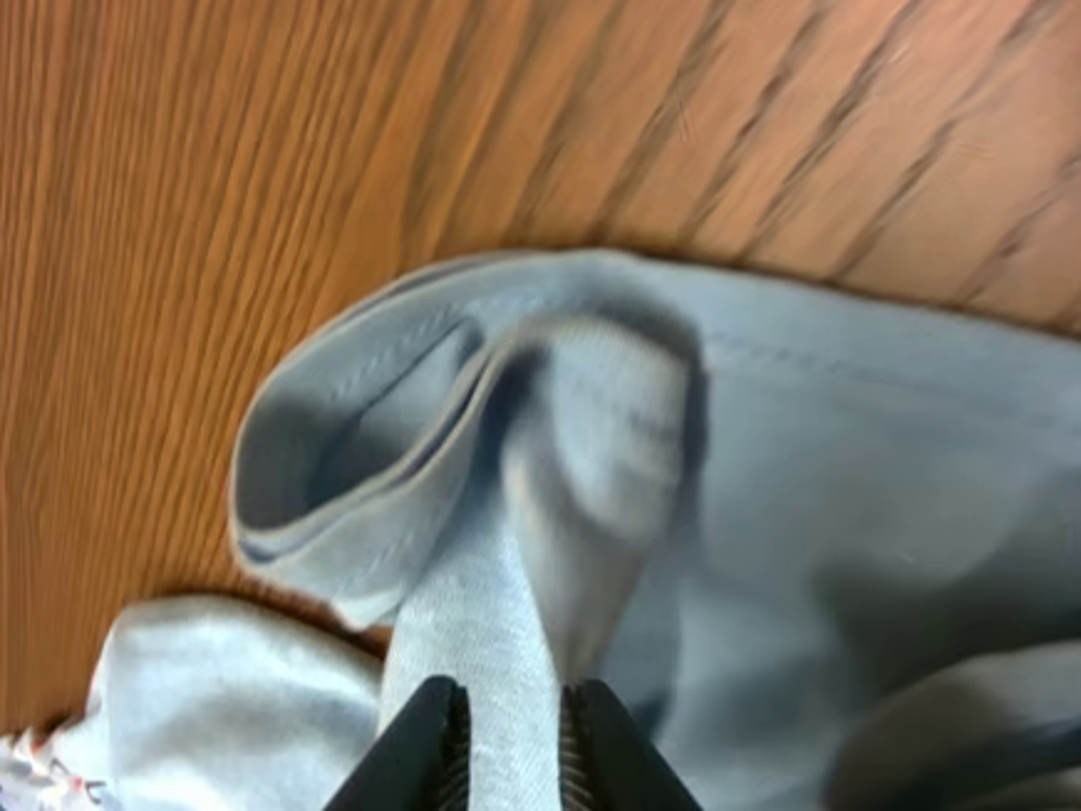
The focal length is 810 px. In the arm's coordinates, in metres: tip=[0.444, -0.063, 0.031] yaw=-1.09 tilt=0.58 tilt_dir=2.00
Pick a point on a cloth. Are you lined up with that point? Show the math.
Cloth: pixel (757, 494)
Spot straight below the gripper: (627, 593)
Offset right in the image ≈ 0.016 m
Offset up in the image ≈ 0.019 m
Image right, in the arm's axes = (cos(yaw), sin(yaw)) = (cos(-1.09), sin(-1.09)) = (0.462, -0.887)
Image up, in the arm's axes = (-sin(yaw), cos(yaw)) = (0.887, 0.462)
Move = offset right × image right + offset up × image up = 0.016 × (0.462, -0.887) + 0.019 × (0.887, 0.462) = (0.024, -0.005) m
Target = tip + move = (0.444, -0.063) + (0.024, -0.005) = (0.468, -0.068) m
Length of the move = √(0.024² + (-0.005)²) = 0.025 m
Lined up (within 0.02 m)? 0.025 ≥ 0.02, so no
